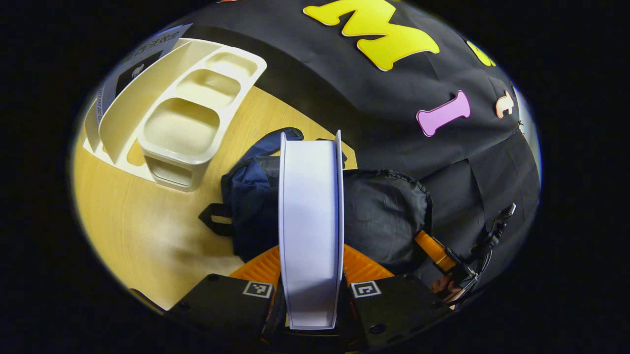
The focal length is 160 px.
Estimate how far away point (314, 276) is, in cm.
8.6
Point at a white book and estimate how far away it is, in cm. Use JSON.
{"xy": [311, 177], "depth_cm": 10.2}
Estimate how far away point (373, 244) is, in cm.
23.1
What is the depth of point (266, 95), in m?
0.44
